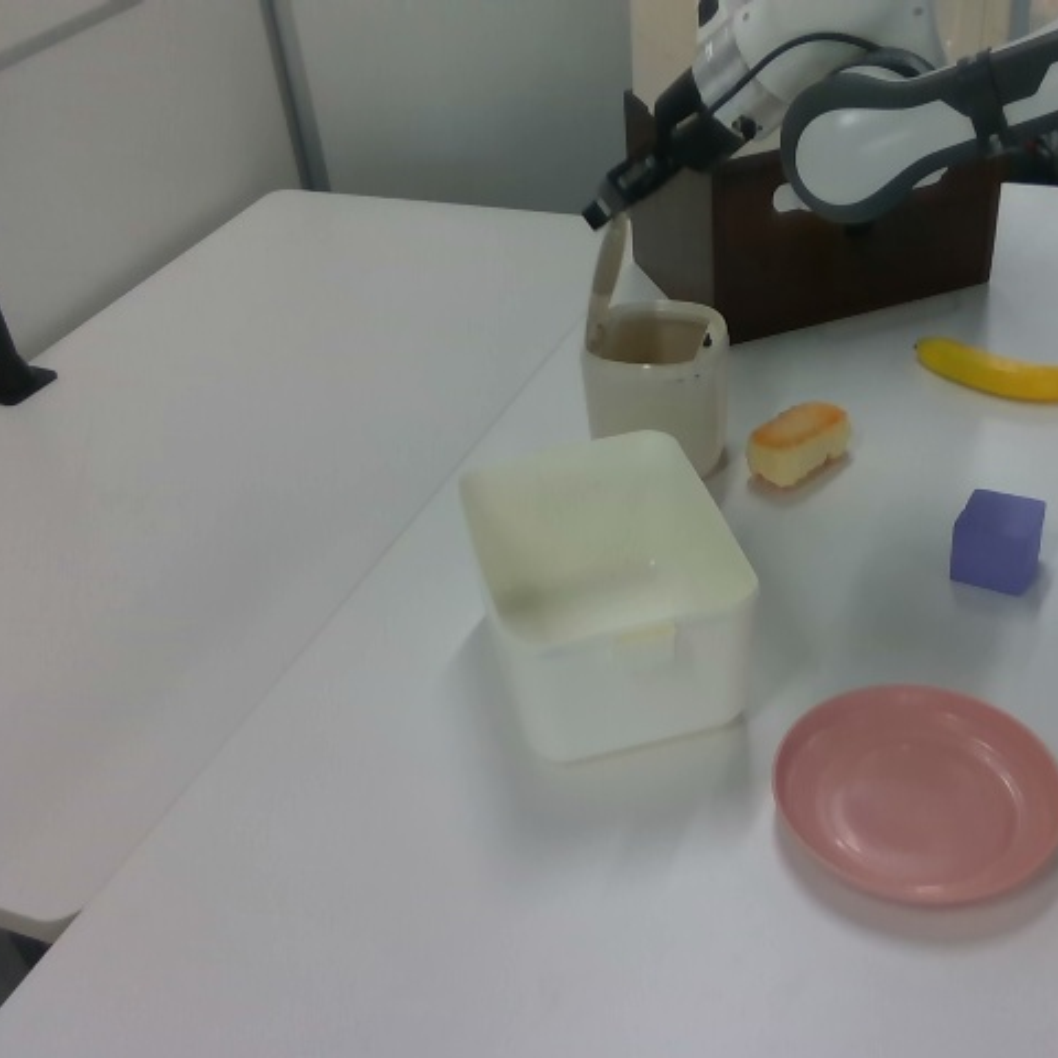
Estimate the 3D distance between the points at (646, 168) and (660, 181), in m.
0.03
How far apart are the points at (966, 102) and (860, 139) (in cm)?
7.3
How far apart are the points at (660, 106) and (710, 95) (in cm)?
6.1
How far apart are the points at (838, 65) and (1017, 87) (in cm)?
16.7
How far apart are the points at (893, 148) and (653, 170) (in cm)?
24.6
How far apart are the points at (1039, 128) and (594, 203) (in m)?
0.42
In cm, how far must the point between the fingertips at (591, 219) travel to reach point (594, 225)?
1.7
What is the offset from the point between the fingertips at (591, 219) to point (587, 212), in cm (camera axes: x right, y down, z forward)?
-0.3, -0.2, -1.9
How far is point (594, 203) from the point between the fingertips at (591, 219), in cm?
2.1
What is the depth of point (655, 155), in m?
1.10
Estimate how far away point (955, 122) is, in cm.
89.7
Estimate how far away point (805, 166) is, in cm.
94.3
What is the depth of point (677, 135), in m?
1.08
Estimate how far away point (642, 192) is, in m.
1.14
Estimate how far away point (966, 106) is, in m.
0.89
